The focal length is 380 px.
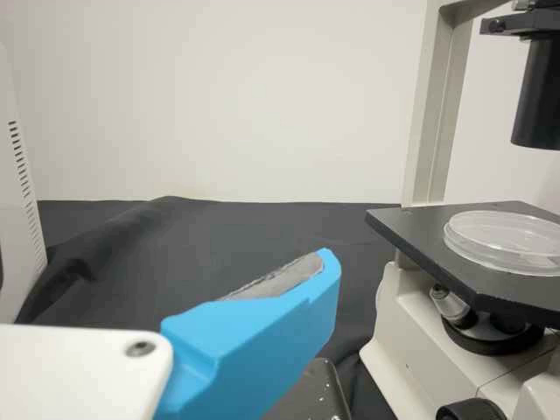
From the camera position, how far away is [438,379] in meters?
0.316

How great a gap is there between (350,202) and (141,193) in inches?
20.53

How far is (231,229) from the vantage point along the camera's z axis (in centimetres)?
78.4

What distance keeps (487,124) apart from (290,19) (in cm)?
49.9

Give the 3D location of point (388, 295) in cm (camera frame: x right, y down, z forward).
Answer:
(11.2, 9.0, 39.8)

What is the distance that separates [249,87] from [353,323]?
1.948ft

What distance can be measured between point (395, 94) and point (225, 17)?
41.0 centimetres

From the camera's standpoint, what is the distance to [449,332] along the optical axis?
31.8 cm

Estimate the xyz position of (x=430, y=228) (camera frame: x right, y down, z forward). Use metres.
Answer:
(0.127, 0.017, 0.325)

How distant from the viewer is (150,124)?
89.6cm

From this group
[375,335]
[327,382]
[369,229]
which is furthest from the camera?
[369,229]

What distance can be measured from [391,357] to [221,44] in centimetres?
72.3

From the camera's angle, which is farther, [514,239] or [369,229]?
[369,229]

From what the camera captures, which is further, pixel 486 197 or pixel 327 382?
pixel 486 197

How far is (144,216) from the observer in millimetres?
770

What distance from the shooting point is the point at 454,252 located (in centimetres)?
28.2

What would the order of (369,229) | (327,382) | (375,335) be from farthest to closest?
(369,229)
(375,335)
(327,382)

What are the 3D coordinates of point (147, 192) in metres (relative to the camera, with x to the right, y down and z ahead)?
(-0.331, -0.042, 0.949)

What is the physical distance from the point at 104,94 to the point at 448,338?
85.9 centimetres

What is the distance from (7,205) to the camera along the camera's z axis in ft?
1.491

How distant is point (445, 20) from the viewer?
0.365m

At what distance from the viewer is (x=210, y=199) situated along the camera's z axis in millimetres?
954

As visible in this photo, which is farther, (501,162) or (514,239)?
(501,162)
